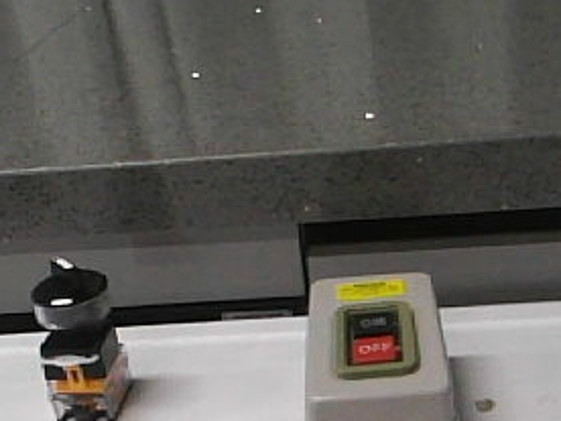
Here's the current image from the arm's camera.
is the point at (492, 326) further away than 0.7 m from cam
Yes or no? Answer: No.
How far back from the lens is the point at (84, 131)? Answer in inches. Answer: Approx. 22.5 in.
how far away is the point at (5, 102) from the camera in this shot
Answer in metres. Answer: Approx. 0.645 m.
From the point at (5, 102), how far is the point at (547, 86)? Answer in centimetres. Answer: Approx. 33.5 cm.
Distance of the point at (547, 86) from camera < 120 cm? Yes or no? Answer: Yes.
